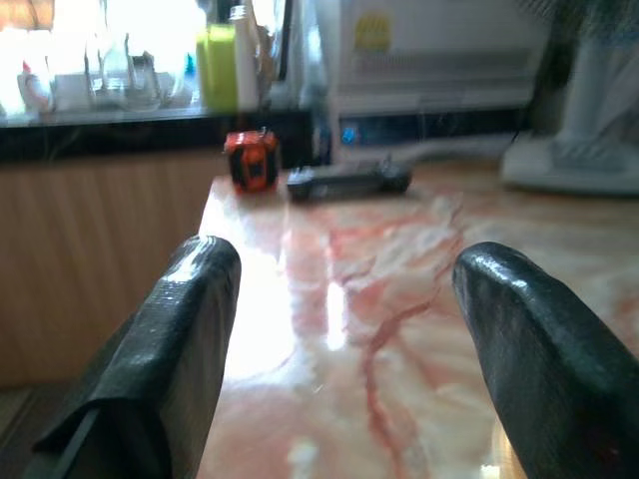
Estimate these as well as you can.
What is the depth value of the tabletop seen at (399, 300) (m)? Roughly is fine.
Roughly 0.35 metres.
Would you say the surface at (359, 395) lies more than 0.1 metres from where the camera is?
Yes.
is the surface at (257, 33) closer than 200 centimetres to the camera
Yes.
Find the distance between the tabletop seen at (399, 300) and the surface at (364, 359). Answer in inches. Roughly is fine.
Best guess: 3 inches.
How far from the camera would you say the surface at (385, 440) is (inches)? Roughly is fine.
Roughly 8 inches.
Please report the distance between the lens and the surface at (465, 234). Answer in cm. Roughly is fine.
46 centimetres or so.
